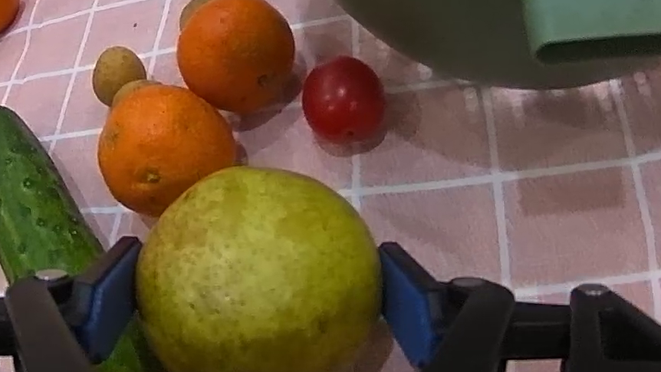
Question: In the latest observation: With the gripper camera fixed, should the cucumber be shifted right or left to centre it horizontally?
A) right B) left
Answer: A)

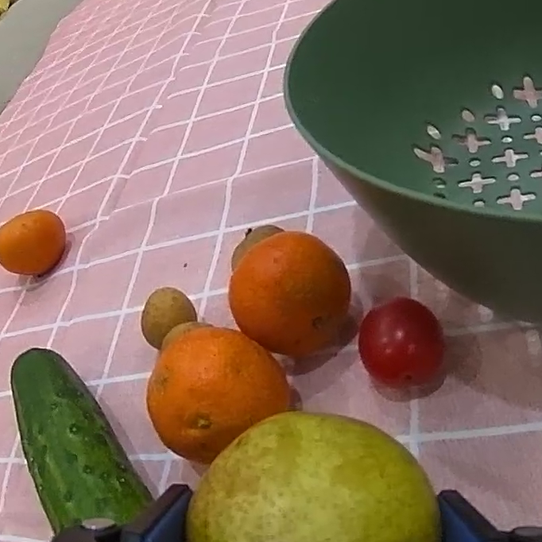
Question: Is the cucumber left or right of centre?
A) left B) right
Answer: A)

